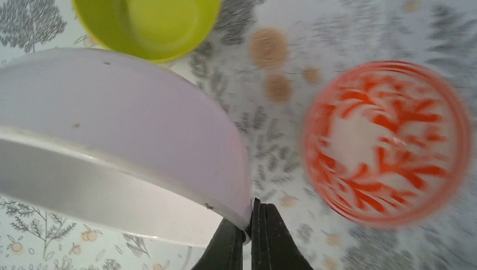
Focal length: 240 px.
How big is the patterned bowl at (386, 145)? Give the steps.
Real span ≈ 11.5 cm
Edge pixels: (315, 188), (458, 100)
Span in the image = √((458 − 315)² + (188 − 100)²) = 168 px
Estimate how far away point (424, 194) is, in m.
0.17
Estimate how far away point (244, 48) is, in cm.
24.4
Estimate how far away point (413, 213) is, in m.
0.17
